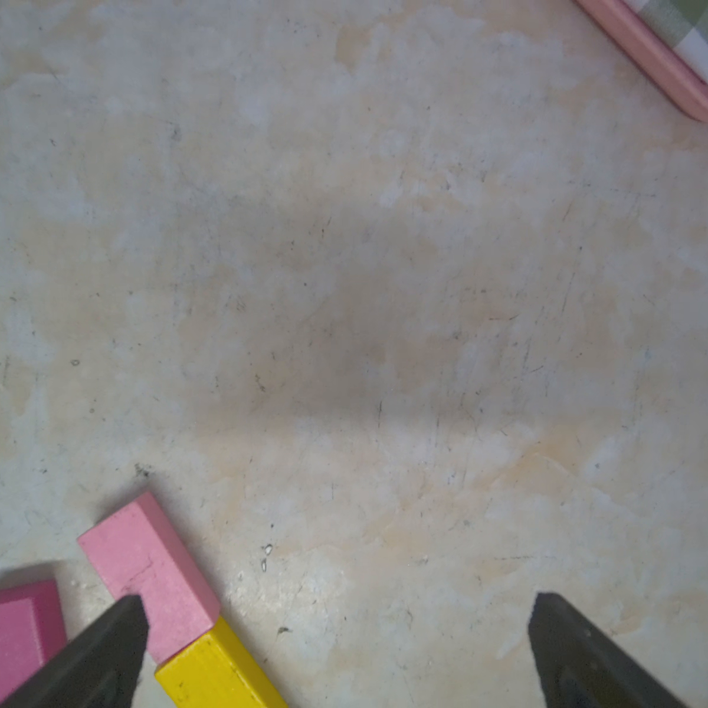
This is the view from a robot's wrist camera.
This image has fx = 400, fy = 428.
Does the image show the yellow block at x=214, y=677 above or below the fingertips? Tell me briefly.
The yellow block at x=214, y=677 appears below the fingertips in the image.

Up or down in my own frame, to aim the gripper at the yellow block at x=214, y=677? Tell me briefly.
Shift down.

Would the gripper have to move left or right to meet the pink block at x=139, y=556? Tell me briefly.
That's left.

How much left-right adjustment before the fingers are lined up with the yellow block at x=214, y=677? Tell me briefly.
For the yellow block at x=214, y=677: 54 mm left.

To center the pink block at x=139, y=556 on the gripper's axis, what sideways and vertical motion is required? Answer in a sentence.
It's 83 mm left and 46 mm down in the gripper's frame.

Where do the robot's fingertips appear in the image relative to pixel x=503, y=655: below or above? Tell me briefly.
The robot's fingertips appear above pixel x=503, y=655 in the image.

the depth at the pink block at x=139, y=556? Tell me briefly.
Estimated at 160 mm.

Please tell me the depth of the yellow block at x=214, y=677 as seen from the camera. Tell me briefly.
Roughly 164 mm.

